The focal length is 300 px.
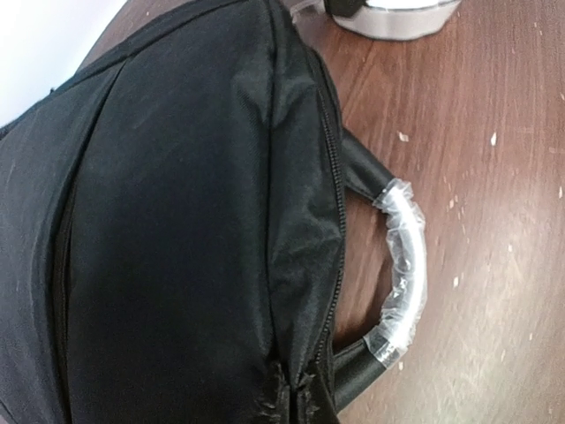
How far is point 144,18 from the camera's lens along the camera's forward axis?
307 mm

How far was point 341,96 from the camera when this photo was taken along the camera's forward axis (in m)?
0.206

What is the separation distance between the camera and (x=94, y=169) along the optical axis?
0.177 meters

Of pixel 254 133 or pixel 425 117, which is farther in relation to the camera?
pixel 425 117

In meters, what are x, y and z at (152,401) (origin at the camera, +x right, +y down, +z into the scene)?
(-0.072, 0.094, 0.124)

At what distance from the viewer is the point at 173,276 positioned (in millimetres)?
141

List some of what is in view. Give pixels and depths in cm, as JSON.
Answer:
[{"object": "handle", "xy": [402, 274], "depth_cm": 15.7}, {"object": "bag", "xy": [177, 221], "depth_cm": 14.9}]

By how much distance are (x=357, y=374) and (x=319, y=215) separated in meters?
0.088

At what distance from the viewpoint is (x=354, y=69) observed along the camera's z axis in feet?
0.685

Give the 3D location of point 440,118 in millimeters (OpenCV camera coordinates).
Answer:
(106, -73, 184)

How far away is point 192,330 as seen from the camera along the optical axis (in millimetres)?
130

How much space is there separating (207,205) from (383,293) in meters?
0.114

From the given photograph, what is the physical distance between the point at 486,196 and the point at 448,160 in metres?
0.036

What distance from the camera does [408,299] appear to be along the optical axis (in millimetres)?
150

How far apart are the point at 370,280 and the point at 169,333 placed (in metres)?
0.119

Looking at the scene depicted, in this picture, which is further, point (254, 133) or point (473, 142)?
point (473, 142)

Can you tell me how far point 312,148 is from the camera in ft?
0.456

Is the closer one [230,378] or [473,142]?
[230,378]
